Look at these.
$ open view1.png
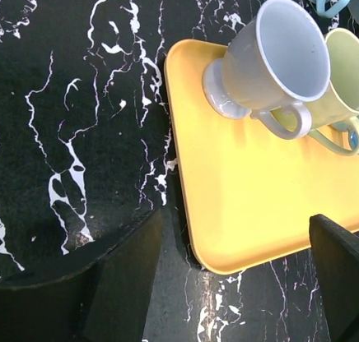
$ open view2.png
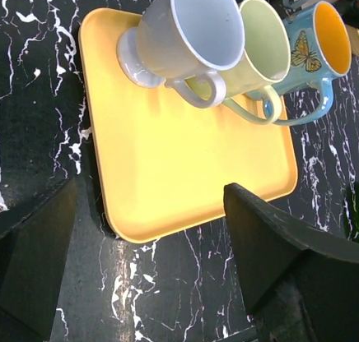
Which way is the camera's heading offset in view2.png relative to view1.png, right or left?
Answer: Right.
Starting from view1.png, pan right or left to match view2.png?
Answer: Right.
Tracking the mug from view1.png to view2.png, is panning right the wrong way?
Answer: Yes.
